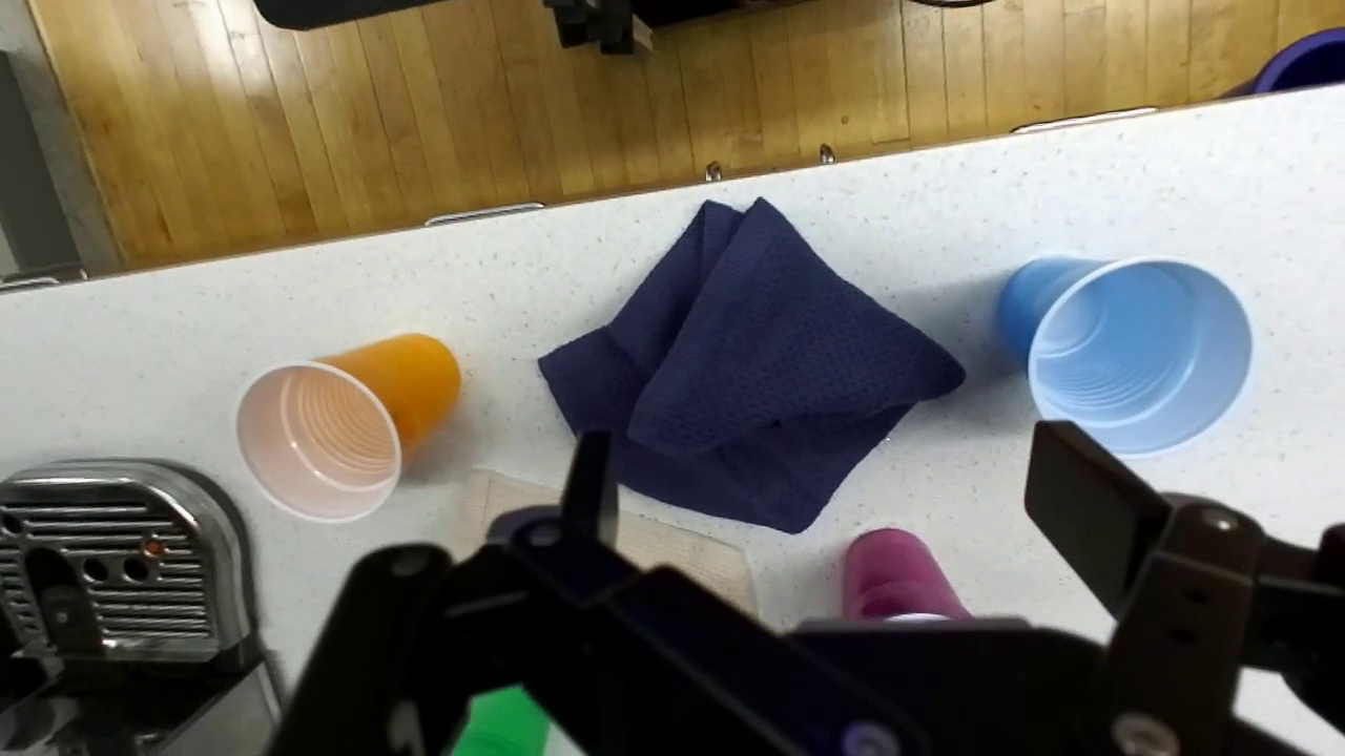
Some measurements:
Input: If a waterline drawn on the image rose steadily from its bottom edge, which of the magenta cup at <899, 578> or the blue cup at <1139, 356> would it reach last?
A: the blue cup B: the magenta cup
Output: A: the blue cup
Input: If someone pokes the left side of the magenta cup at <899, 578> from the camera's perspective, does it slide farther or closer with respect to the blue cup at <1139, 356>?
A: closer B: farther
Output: A: closer
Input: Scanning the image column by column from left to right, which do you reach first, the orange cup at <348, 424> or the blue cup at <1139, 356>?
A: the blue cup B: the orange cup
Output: B: the orange cup
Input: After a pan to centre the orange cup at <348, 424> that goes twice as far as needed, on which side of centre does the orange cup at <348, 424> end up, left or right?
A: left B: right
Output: B: right
